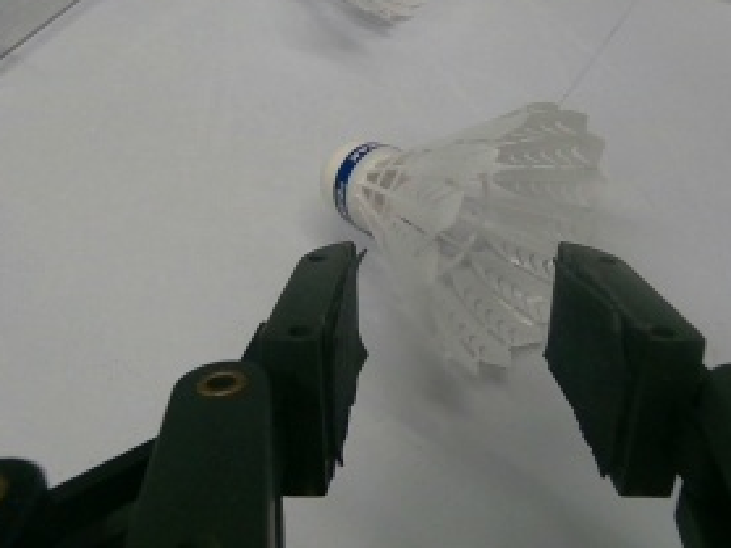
**Question:** Between pixel column 386, row 211 and pixel column 399, row 528, how far is it in centimetres?
**Answer:** Around 7.6cm, point to point.

**Question:** closest to cam between pixel column 22, row 318 and pixel column 386, row 211?
**Answer:** Going with pixel column 386, row 211.

**Question:** Give the depth of pixel column 635, row 32 relative to the camera. Give it in centimetres.
**Answer:** Around 20.4cm.

**Question:** please estimate depth for pixel column 399, row 528
Give it in centimetres.
**Answer:** About 13.4cm from the camera.

**Question:** What's farther from the viewpoint: pixel column 90, row 310 or pixel column 302, row 93?
**Answer:** Pixel column 302, row 93, it's more distant.

